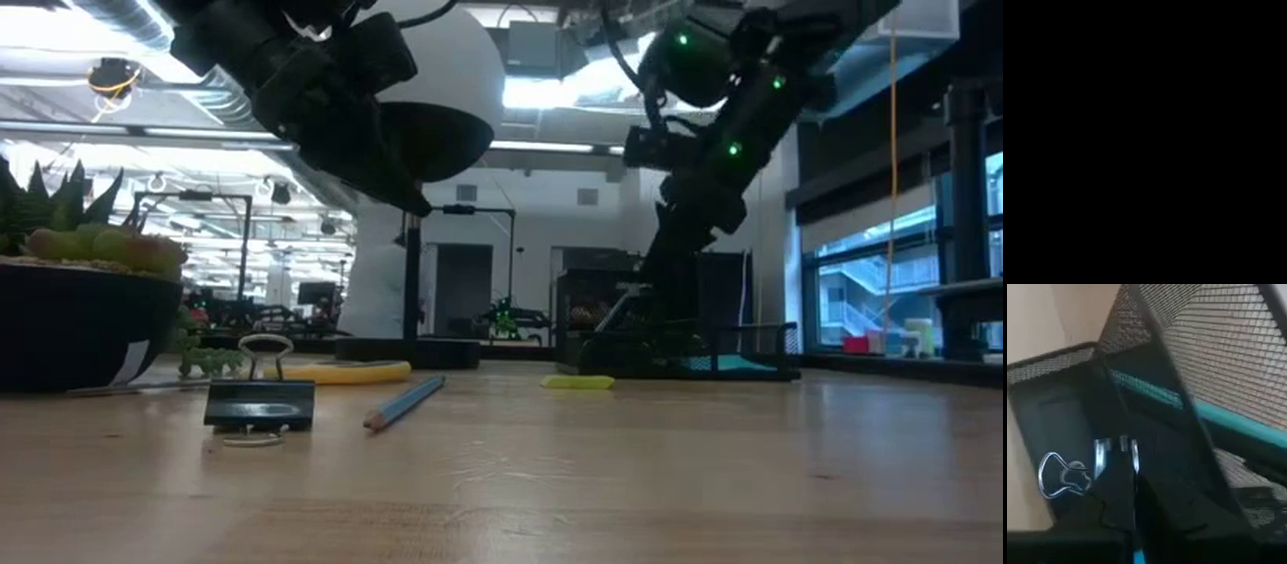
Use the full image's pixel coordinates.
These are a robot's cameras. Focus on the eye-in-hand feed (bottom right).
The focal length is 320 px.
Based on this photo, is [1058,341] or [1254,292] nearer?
[1254,292]

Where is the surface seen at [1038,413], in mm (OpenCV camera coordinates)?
(-65, -6, 184)

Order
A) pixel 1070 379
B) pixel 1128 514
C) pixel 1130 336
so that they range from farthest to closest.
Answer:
pixel 1070 379
pixel 1130 336
pixel 1128 514

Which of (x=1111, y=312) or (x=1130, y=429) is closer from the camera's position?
(x=1111, y=312)

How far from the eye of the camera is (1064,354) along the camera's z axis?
0.533 feet

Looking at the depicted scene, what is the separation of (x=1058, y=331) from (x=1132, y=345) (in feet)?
0.29

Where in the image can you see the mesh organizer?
(1200, 394)

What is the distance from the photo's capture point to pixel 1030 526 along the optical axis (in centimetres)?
17.1

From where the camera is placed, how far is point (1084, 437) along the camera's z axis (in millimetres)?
191

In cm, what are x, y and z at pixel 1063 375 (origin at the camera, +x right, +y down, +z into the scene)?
(-5.2, -3.0, 19.2)

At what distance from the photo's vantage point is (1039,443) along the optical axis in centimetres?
18.0

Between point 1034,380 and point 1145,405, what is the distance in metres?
0.08

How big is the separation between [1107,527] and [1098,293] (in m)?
0.19

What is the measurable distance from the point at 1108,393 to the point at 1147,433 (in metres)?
0.04

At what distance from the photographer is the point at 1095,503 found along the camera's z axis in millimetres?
69

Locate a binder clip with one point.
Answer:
(1082, 472)

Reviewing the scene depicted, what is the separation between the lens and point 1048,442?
18.2 centimetres

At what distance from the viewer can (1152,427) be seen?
0.15 metres

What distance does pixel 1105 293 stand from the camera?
0.22m
